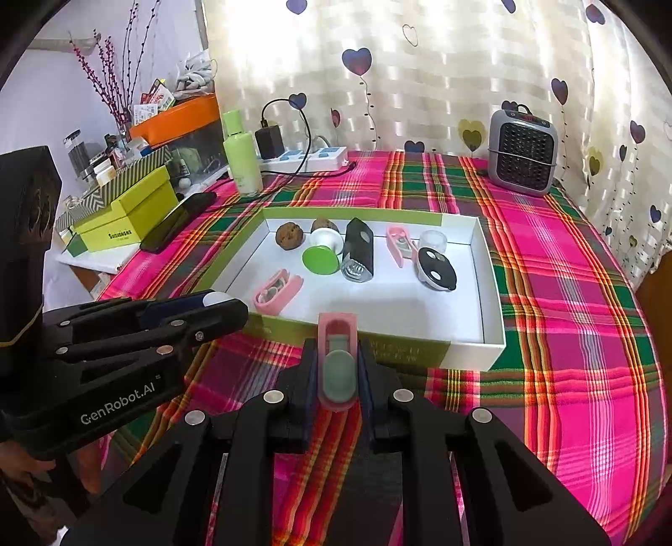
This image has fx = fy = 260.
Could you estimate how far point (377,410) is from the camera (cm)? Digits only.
7.2
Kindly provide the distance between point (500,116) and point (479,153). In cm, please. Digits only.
19.9
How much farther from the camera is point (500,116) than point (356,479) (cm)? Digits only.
15.0
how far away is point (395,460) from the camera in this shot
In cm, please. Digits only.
12.4
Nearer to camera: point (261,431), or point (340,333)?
point (261,431)
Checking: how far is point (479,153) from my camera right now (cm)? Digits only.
45.2
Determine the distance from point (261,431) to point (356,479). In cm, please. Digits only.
10.1
